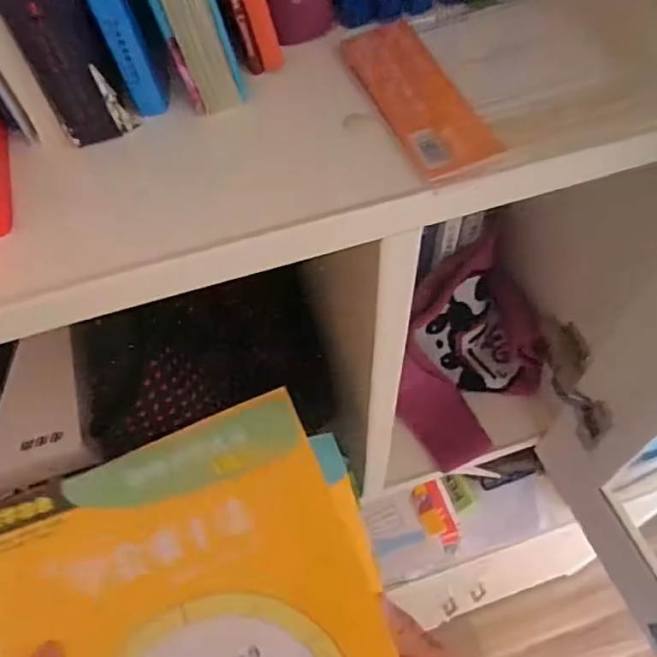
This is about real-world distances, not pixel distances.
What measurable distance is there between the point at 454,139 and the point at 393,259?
5.8cm

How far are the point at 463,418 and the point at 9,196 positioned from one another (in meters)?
0.423

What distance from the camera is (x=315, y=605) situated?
0.374 m

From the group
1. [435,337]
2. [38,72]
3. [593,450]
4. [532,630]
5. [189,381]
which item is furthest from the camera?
[532,630]

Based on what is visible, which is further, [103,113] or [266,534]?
[266,534]

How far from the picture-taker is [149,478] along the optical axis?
0.398 meters

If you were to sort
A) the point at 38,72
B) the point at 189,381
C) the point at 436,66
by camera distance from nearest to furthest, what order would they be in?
the point at 38,72 < the point at 436,66 < the point at 189,381

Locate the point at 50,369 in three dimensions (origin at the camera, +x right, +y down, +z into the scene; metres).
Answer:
(-0.230, 0.034, 0.499)

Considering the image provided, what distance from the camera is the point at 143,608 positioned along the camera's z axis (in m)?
0.374

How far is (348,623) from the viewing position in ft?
1.217

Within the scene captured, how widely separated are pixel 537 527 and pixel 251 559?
654mm

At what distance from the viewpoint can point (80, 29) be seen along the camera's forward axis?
23.8 centimetres

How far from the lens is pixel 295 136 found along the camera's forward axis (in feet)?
0.932

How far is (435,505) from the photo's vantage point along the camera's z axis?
81.8 centimetres

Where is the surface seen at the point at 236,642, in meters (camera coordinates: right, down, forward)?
(-0.056, 0.192, 0.368)

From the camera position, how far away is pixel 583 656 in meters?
1.411

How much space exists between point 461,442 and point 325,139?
36.1cm

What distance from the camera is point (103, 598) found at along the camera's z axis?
14.64 inches

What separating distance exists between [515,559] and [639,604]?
1.089 m

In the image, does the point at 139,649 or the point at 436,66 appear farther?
the point at 139,649

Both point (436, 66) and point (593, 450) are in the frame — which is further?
point (593, 450)

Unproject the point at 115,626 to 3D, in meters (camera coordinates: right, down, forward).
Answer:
(-0.131, 0.183, 0.368)

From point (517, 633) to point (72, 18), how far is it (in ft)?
5.364
